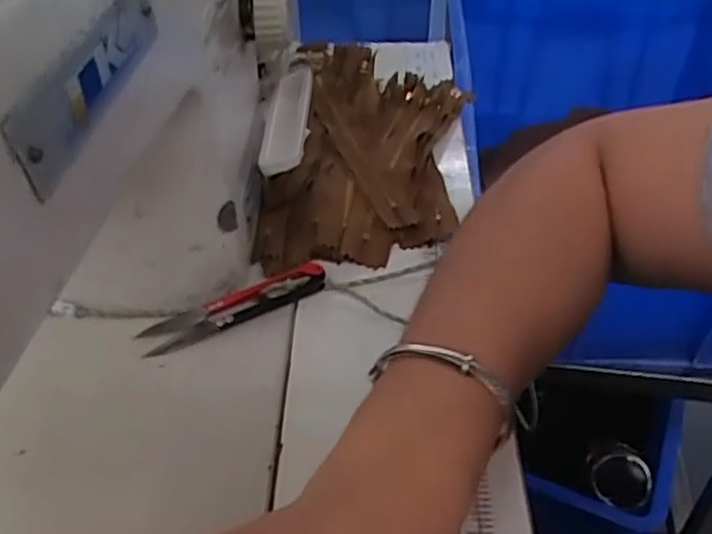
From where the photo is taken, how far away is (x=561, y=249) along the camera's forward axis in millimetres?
331

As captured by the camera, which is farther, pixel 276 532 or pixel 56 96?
pixel 276 532

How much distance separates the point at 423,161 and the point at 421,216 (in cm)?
6.0

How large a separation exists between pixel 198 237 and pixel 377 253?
0.110 m

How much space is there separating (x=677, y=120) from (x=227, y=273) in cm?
24.5

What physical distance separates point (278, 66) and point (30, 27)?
0.943 ft

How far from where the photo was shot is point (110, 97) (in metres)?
0.226

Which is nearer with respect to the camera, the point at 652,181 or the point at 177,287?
the point at 652,181

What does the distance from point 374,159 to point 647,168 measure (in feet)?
0.651

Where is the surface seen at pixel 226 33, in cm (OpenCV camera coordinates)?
(-6.6, -11.9, 36.5)

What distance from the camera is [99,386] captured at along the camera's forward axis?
1.186ft

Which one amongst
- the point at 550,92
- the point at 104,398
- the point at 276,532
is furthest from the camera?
the point at 550,92

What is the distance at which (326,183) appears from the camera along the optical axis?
456mm

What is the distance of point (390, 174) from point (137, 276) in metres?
0.181

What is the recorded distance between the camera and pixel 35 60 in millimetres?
188

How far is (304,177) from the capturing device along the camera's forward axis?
460mm

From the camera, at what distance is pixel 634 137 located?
33.9cm

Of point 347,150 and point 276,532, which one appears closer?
point 276,532

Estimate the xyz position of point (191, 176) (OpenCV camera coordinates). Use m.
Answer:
(-0.080, -0.044, 0.350)

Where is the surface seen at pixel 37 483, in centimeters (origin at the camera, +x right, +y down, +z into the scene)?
(-14.4, 9.8, 32.4)

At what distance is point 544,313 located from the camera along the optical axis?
12.76 inches

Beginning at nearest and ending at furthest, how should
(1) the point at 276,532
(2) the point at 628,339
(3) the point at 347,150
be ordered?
1. (1) the point at 276,532
2. (3) the point at 347,150
3. (2) the point at 628,339

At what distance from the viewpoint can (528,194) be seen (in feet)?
1.126
